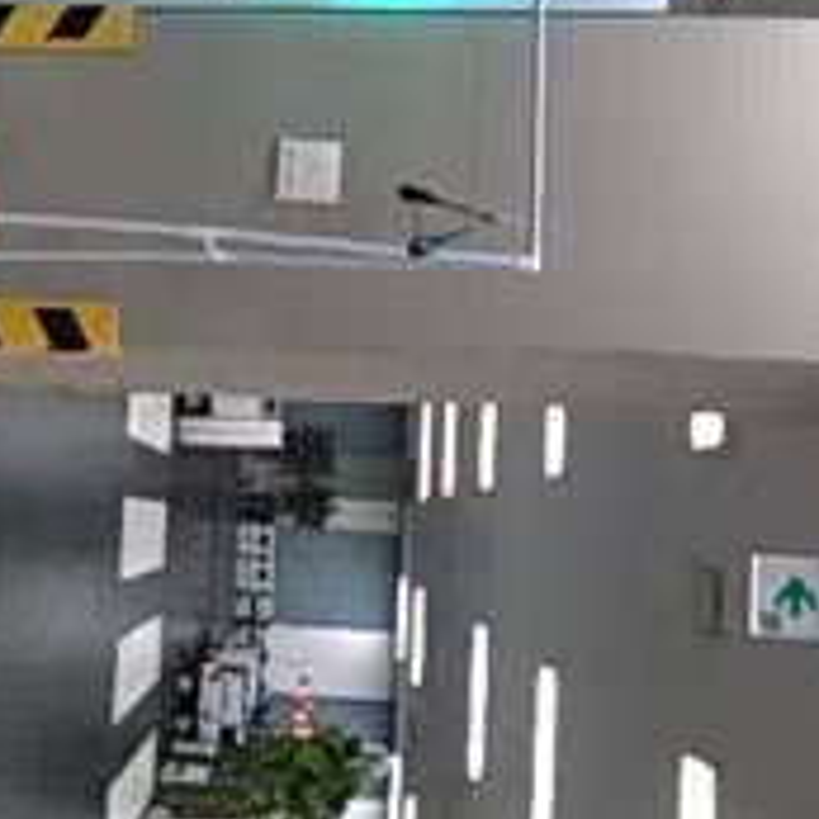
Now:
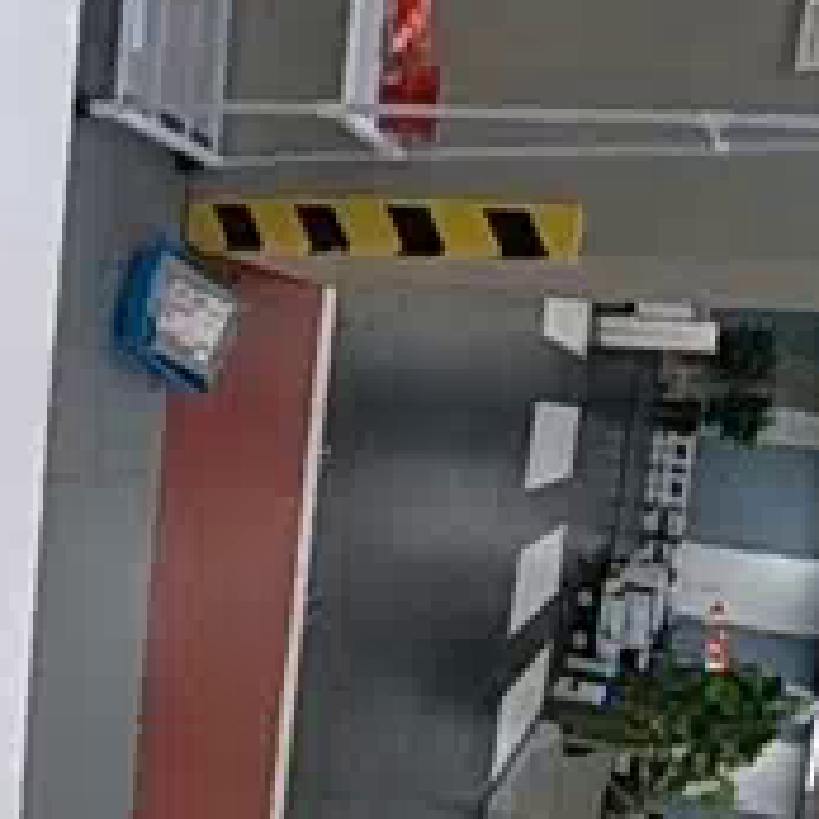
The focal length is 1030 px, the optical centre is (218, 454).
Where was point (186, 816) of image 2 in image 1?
out of view
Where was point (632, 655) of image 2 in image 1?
[230, 733]
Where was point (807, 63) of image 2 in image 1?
[283, 194]
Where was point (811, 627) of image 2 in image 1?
[383, 690]
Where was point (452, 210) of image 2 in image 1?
[4, 308]
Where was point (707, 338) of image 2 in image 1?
[274, 435]
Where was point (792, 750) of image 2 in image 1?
[374, 804]
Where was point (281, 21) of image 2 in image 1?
out of view
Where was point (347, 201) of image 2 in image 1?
out of view
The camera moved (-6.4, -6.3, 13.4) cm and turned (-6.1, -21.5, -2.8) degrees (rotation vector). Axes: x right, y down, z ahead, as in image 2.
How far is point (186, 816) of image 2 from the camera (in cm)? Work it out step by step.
Match in image 1: out of view, so can't triangulate
Depth ~ 261.5 cm
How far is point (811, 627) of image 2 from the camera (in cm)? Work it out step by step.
Match in image 1: (383, 690)
Lens distortion: small
Without the rotation = (383, 690) rotated by (6.1, 21.5, 2.8) degrees = (807, 620)
Parallax in y = 620 - 627 = -7 px, too small to triangulate
Depth ~ 1349.7 cm
